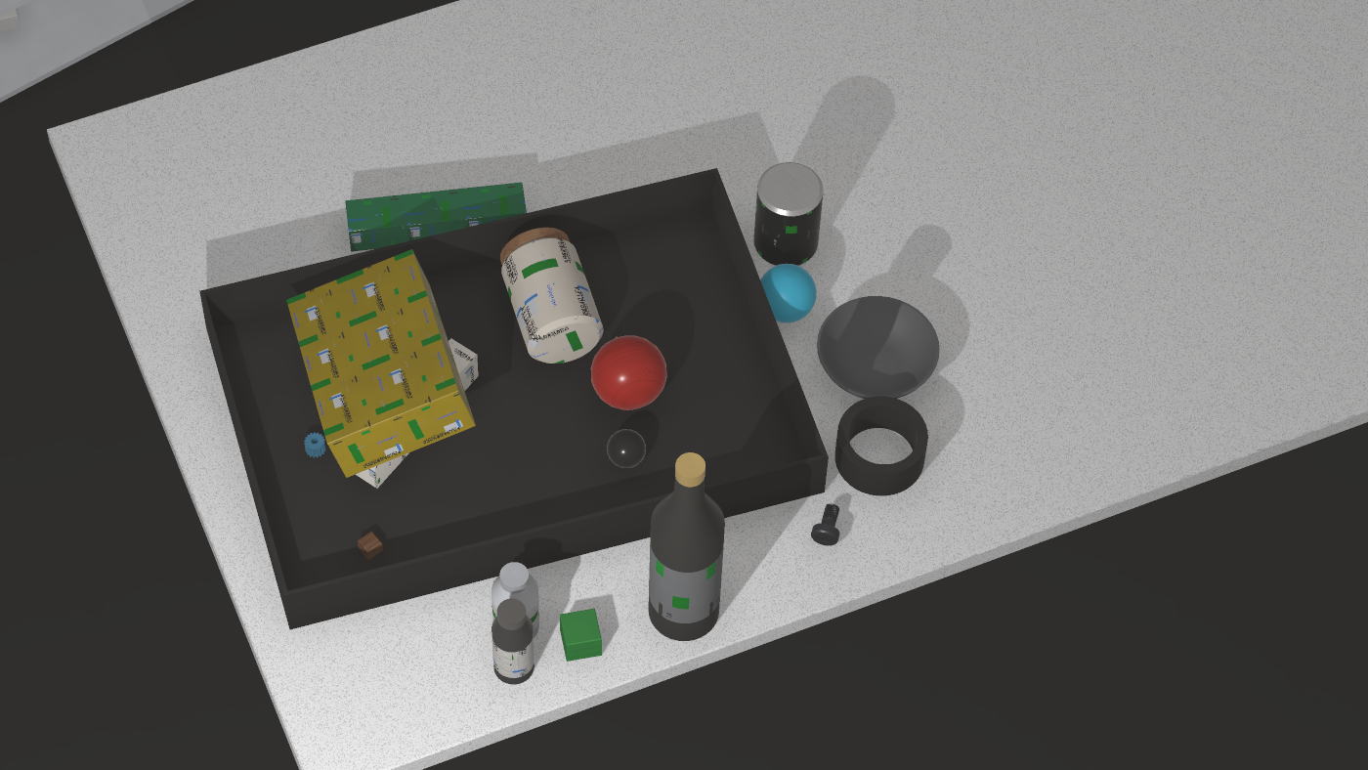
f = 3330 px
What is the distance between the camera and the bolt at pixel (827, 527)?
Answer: 3.59 m
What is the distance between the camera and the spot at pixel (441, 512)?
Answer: 3.62 m
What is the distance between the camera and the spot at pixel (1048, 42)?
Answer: 3.99 m
